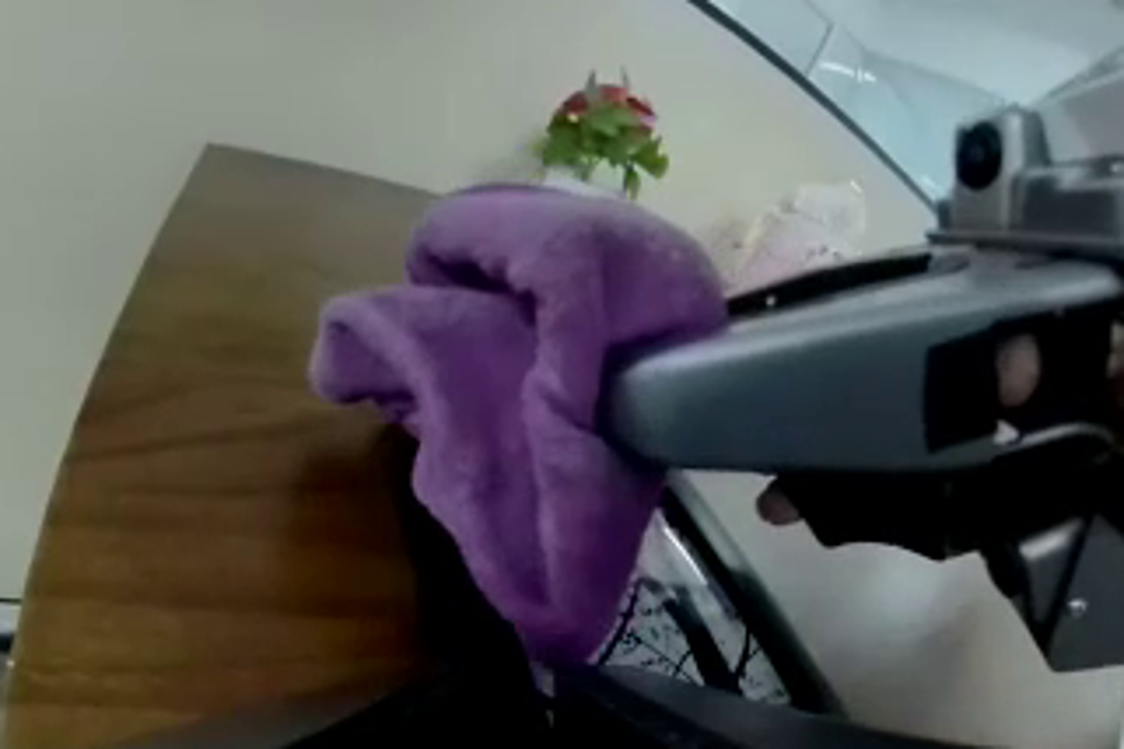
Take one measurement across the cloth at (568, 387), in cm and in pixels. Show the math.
Physical size ≈ 7.9 cm
Edge pixels: (423, 505), (715, 270)
Apparent size = √((715 − 423)² + (505 − 270)²) = 375 px
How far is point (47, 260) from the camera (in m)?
0.36
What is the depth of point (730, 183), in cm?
55.5
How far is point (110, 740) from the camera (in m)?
0.08
